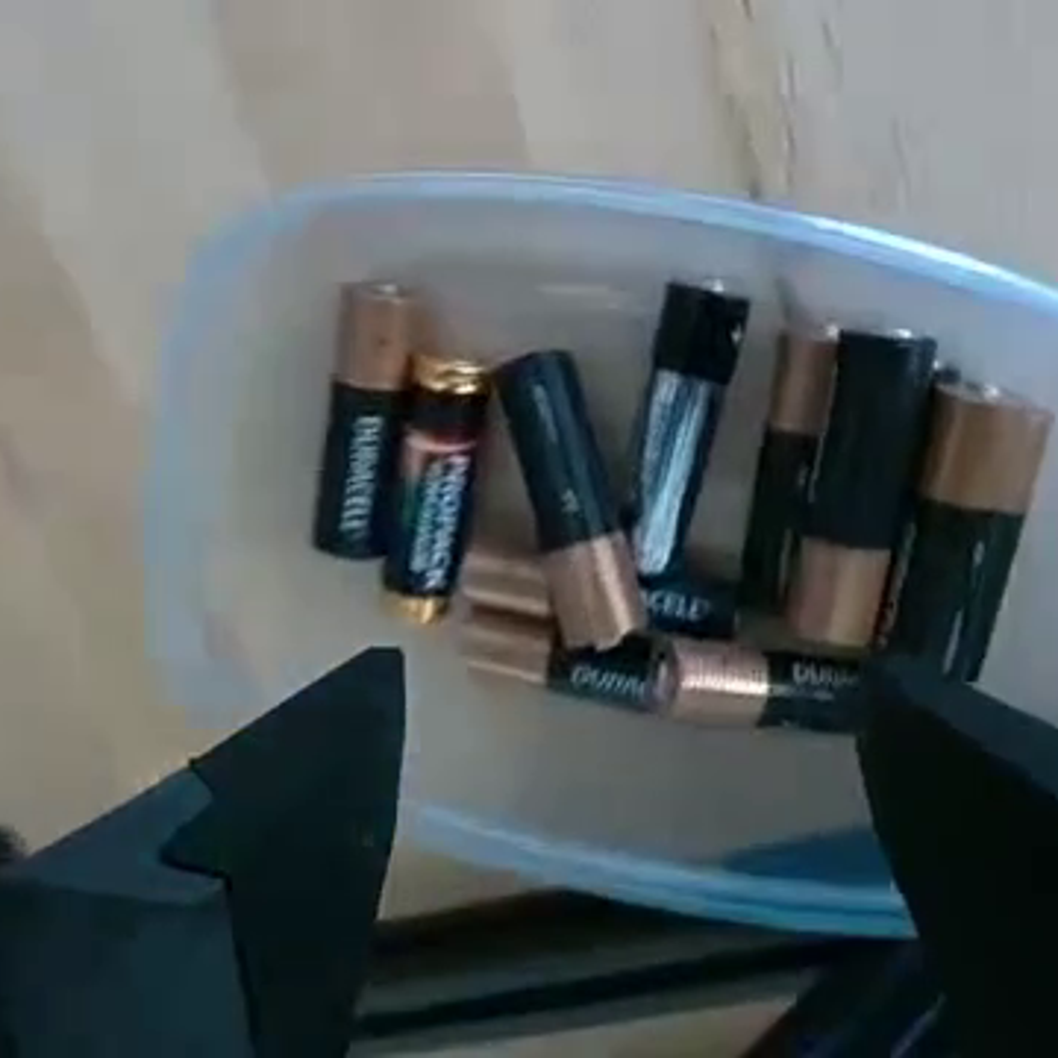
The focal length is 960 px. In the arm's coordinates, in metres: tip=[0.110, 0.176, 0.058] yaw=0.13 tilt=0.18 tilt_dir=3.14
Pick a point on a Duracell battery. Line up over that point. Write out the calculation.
Duracell battery: pixel (583, 545)
Going straight down, the gripper lands at: (684, 526)
Gap right in the picture: about -0.016 m
Gap up in the picture: about -0.002 m
Picture right, in the arm's axes = (cos(yaw), sin(yaw)) = (cos(0.13), sin(0.13)) = (0.992, 0.130)
Picture up, in the arm's axes = (-sin(yaw), cos(yaw)) = (-0.130, 0.992)
Move = gap right * picture right + gap up * picture up = -0.016 * (0.992, 0.130) + (-0.002) * (-0.130, 0.992) = (-0.016, -0.004) m
Goal = tip + move = (0.110, 0.176) + (-0.016, -0.004) = (0.094, 0.172) m
Distance to move = sqrt((-0.016)^2 + (-0.004)^2) = 0.016 m
Lined up before the move (within 0.02 m)? 0.016 < 0.02, so yes
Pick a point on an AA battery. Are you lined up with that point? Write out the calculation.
AA battery: pixel (380, 312)
Going straight down, the gripper lands at: (684, 526)
Gap right in the picture: about -0.053 m
Gap up in the picture: about 0.035 m
Picture right, in the arm's axes = (cos(yaw), sin(yaw)) = (cos(0.13), sin(0.13)) = (0.992, 0.130)
Picture up, in the arm's axes = (-sin(yaw), cos(yaw)) = (-0.130, 0.992)
Move = gap right * picture right + gap up * picture up = -0.053 * (0.992, 0.130) + 0.035 * (-0.130, 0.992) = (-0.057, 0.028) m
Goal = tip + move = (0.110, 0.176) + (-0.057, 0.028) = (0.053, 0.204) m
Distance to move = sqrt((-0.057)^2 + 0.028^2) = 0.064 m
Lined up (within 0.02 m)? 0.064 >= 0.02, so no
